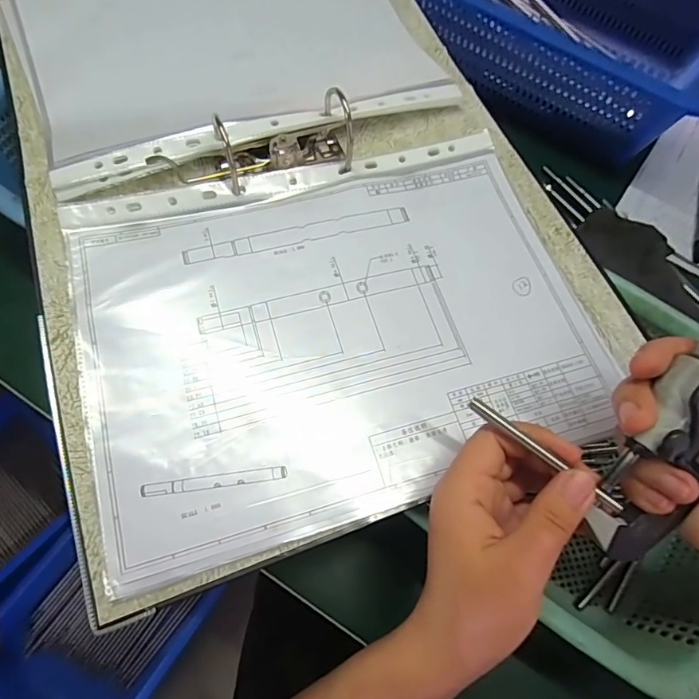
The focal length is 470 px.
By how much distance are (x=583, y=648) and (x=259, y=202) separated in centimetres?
32.3

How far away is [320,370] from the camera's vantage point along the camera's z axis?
27.8 cm

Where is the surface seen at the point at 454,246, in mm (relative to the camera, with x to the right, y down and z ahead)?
(70, -68, 317)

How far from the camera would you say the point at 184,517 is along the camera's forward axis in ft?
0.781

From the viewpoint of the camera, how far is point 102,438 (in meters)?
0.250

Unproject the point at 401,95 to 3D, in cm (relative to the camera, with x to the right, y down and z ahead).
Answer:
(3.8, -19.0, 35.8)

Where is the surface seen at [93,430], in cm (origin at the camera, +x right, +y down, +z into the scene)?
(-13.8, 4.4, 25.0)

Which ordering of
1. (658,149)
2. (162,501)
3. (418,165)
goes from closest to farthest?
1. (162,501)
2. (418,165)
3. (658,149)

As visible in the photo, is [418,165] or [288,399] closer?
[288,399]

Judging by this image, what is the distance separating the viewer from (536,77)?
463mm

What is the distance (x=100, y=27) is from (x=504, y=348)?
15.67 inches

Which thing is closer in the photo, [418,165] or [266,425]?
[266,425]

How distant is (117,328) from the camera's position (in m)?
0.275

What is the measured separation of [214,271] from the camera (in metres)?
0.295

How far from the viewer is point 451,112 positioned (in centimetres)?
37.9

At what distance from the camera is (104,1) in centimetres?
38.5

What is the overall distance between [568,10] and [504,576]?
2.115 ft

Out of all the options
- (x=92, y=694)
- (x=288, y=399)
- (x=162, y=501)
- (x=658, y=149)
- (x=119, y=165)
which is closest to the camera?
(x=162, y=501)

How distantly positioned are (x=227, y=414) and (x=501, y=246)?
210mm

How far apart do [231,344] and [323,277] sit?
72 millimetres

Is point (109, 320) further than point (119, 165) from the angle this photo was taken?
No

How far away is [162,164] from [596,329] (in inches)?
11.78

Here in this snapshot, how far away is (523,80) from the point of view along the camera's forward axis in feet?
1.546
